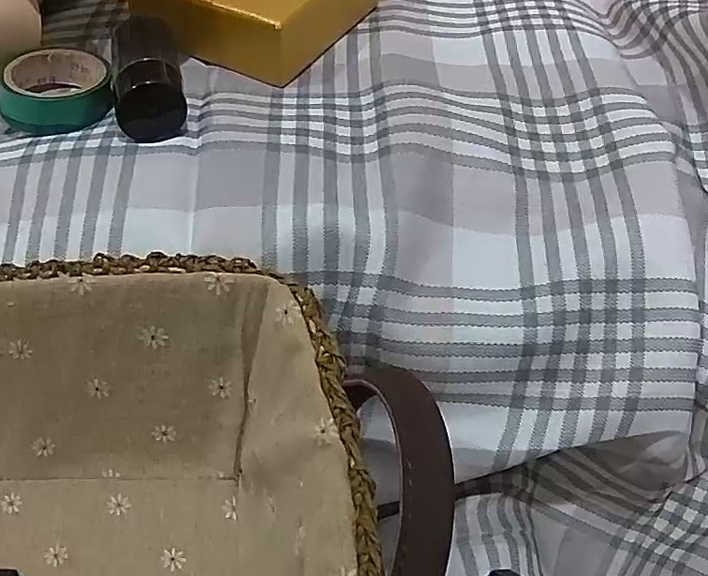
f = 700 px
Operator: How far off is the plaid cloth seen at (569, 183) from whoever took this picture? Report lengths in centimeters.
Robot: 26.6 cm
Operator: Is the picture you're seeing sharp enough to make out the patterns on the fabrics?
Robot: Yes, the fabric patterns are clear enough to make out, though the image is a little soft.
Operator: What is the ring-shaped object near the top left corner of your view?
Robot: A roll of green tape
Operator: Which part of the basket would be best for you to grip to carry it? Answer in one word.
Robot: Handle
